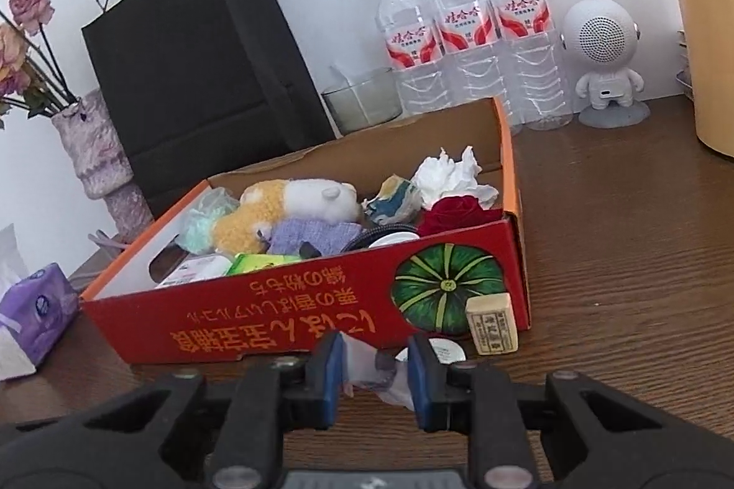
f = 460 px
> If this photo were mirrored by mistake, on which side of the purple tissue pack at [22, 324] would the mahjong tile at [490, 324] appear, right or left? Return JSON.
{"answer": "left"}
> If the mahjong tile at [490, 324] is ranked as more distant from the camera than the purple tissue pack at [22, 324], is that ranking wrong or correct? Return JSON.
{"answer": "wrong"}
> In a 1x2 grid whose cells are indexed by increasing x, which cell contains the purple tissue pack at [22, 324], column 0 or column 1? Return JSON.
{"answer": "column 0"}
